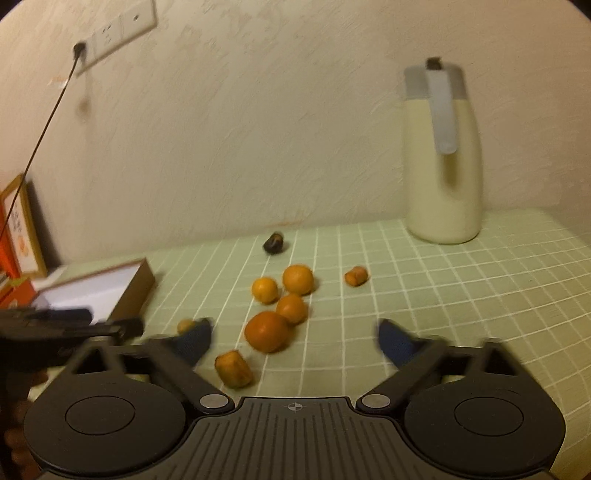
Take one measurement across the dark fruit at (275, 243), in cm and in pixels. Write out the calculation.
Actual span ~ 3.6 cm
Opposite edges: (267, 253), (282, 236)
Span in pixels = sqrt((282 - 267)**2 + (253 - 236)**2) = 23 px
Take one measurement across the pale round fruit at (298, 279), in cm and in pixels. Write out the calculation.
Actual span ~ 3.8 cm
Opposite edges: (282, 279), (313, 279)
Span in pixels = 313 - 282 = 31 px
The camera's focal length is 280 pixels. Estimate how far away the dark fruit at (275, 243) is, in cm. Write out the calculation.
Distance from the camera = focal length * actual span / span in pixels = 280 * 3.6 / 23 = 43.8 cm
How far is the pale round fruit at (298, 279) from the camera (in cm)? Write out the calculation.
Distance from the camera = focal length * actual span / span in pixels = 280 * 3.8 / 31 = 34.3 cm
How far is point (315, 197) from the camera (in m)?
0.513
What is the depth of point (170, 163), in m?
0.504
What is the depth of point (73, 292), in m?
0.432
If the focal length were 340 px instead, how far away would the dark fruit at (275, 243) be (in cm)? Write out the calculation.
Distance from the camera = focal length * actual span / span in pixels = 340 * 3.6 / 23 = 53.2 cm
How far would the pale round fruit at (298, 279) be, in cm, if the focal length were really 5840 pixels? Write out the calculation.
Distance from the camera = focal length * actual span / span in pixels = 5840 * 3.8 / 31 = 715.9 cm
